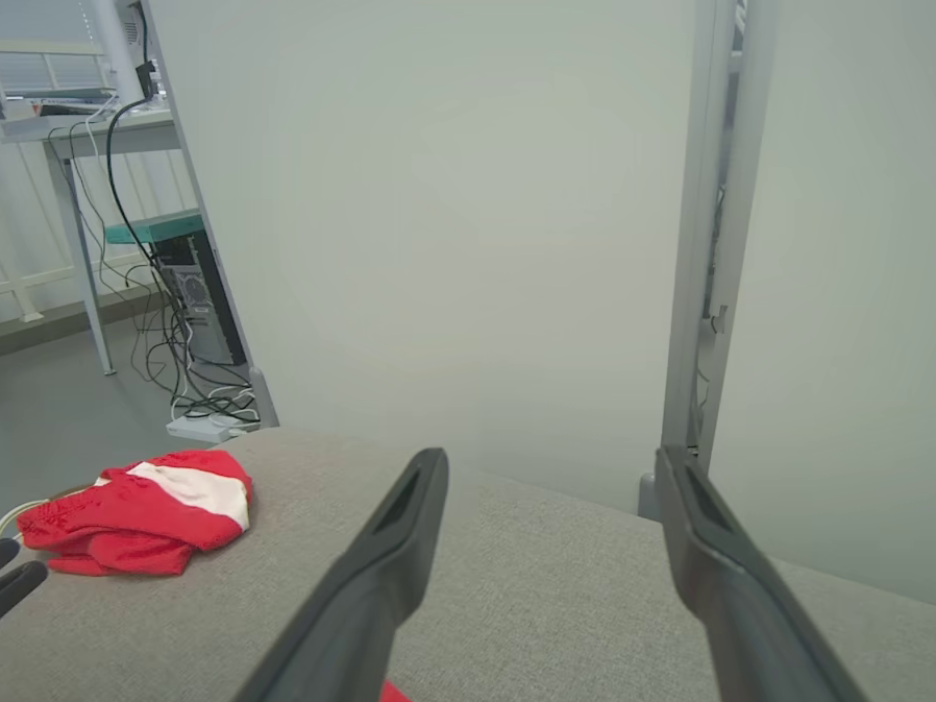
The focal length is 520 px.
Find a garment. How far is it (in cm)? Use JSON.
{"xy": [163, 509], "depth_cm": 44.5}
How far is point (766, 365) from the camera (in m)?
0.623
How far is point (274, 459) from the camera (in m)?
0.588
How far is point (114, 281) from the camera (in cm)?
180.8
